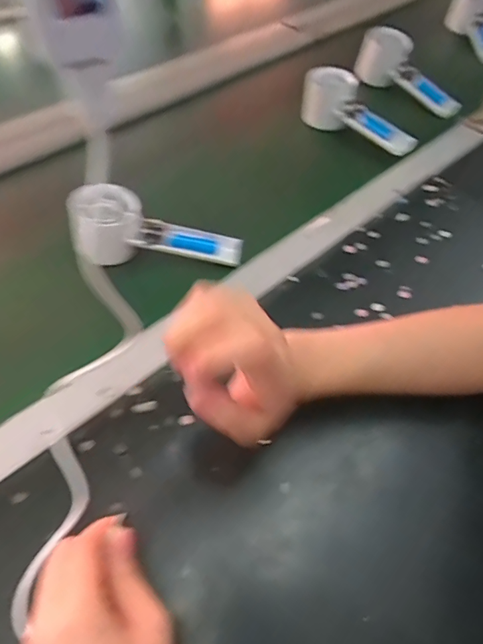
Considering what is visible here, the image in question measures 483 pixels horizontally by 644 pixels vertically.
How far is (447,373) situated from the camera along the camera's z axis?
1.136ft

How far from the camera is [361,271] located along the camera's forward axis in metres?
0.452

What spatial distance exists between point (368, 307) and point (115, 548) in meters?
0.291

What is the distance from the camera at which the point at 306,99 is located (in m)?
0.594

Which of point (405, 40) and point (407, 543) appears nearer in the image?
point (407, 543)

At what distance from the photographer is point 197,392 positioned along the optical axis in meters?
0.235

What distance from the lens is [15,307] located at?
1.810ft

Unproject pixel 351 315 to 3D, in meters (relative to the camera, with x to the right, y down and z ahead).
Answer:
(0.101, -0.006, 0.423)

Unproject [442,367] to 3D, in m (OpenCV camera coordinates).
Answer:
(0.151, 0.034, 0.347)

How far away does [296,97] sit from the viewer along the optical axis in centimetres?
60.4

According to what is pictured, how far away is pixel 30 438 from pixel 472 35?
857 mm

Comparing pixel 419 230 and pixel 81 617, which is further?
pixel 419 230

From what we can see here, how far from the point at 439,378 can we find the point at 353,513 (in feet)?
0.389

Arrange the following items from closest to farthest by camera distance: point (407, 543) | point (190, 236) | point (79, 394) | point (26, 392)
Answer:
point (407, 543) < point (79, 394) < point (190, 236) < point (26, 392)

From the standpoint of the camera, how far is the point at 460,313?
347mm

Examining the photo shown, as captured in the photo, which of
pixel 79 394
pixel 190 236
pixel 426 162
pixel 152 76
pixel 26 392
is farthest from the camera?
pixel 152 76

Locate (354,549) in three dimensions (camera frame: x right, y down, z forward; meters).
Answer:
(0.080, 0.160, 0.326)

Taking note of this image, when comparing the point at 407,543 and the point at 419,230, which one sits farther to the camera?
the point at 419,230

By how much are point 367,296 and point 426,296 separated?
59mm

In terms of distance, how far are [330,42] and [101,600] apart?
0.752 m

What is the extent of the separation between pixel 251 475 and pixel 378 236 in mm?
283

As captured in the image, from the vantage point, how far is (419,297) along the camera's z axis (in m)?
0.439

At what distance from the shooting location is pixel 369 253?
18.23 inches
